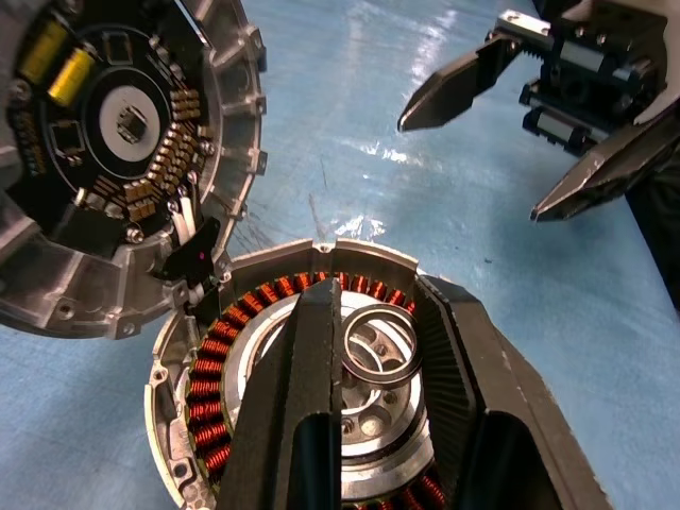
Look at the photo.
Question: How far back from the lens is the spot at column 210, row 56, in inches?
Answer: 3.9 inches

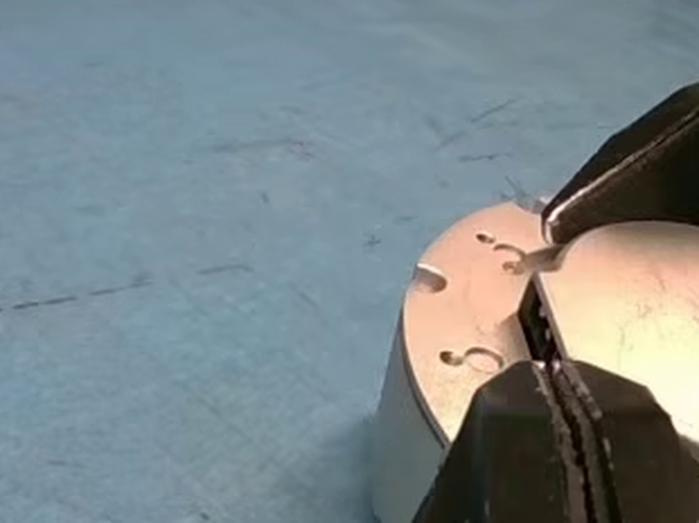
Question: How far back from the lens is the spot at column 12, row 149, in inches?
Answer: 8.6 inches

